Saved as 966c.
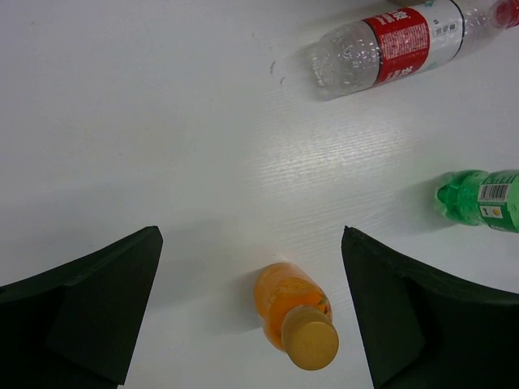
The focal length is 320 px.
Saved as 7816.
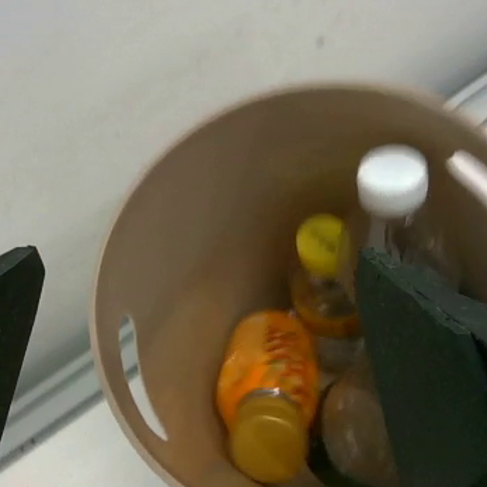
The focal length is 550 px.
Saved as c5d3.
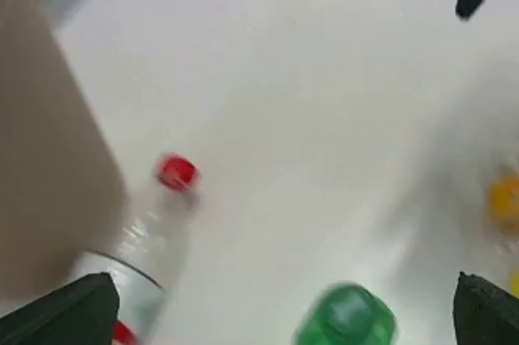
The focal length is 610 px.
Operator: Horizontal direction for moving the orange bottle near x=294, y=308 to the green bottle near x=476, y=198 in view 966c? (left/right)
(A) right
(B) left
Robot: A
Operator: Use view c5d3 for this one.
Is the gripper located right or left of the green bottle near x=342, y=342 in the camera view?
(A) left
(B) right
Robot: A
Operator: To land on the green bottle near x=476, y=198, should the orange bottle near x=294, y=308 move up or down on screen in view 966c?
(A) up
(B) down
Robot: A
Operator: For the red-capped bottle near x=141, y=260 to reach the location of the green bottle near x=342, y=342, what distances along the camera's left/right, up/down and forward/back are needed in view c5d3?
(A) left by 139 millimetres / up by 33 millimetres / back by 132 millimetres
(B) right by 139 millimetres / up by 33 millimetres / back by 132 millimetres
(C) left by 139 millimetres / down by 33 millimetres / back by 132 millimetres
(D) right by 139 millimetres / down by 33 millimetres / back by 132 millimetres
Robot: D
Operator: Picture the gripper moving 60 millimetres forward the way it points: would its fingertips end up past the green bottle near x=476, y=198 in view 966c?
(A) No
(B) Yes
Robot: A
